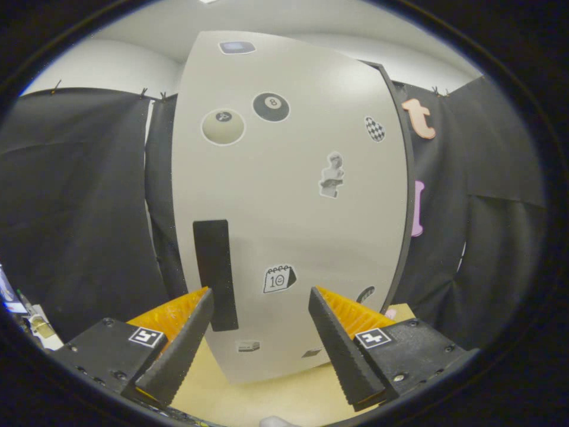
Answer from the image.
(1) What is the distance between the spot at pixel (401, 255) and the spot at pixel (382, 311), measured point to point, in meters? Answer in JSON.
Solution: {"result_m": 0.165}
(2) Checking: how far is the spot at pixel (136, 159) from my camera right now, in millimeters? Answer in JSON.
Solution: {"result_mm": 760}
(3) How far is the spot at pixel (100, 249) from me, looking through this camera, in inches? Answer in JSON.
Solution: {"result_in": 22.7}
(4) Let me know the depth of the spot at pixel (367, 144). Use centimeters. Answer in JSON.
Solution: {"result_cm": 25.3}
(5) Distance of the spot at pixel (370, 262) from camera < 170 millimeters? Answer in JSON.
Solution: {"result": false}
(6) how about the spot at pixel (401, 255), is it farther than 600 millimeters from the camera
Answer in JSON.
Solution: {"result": false}
